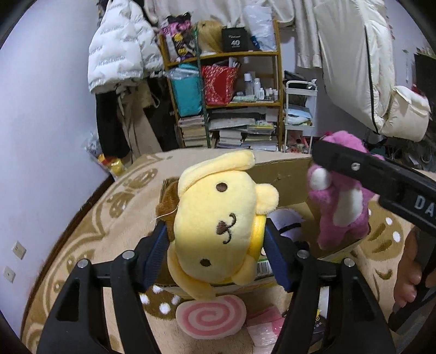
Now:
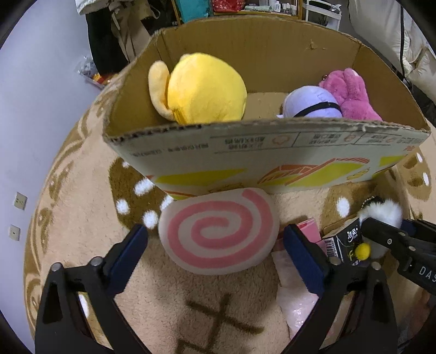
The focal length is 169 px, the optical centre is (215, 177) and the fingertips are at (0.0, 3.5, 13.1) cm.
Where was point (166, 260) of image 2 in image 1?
[177, 333]
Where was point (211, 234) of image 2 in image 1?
[206, 318]
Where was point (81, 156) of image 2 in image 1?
[101, 251]
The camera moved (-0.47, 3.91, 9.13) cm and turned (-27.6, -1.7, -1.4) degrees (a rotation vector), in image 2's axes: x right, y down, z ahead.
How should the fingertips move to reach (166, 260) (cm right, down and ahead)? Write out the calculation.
Same point in image 1: (177, 333)
Lens distortion: too large to triangulate
Estimated depth ~ 13.9 cm
Right of the camera ~ -4.6 cm
Down from the camera ~ 7.7 cm
From the fingertips = (right, down, depth) - fingertips = (-4.6, 7.7, 13.9) - (0.0, 3.5, 13.1) = (-4.6, 4.2, 0.8) cm
If I closed now, would that point be between the fingertips? no
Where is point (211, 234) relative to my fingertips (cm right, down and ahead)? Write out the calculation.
Same point in image 1: (206, 318)
Lens distortion: too large to triangulate
Estimated depth ~ 9.5 cm
Right of the camera = (x - centre x) * depth / focal length = (211 - 215) * 9.5 / 169 = -0.2 cm
Down from the camera = (y - centre y) * depth / focal length = (234 - 177) * 9.5 / 169 = 3.2 cm
From the fingertips = (right, down, depth) - fingertips = (-0.2, 3.2, 9.5) - (0.0, 3.5, 13.1) = (-0.2, -0.3, -3.6) cm
If I closed now, would that point be between the fingertips? maybe
